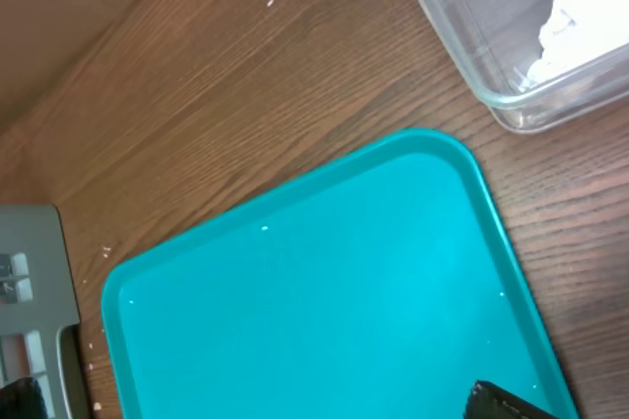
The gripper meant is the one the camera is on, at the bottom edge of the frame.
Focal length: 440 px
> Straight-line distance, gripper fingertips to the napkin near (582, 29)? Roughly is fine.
roughly 28 cm
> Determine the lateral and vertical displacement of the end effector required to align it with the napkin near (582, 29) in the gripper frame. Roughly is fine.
18 cm right, 8 cm up
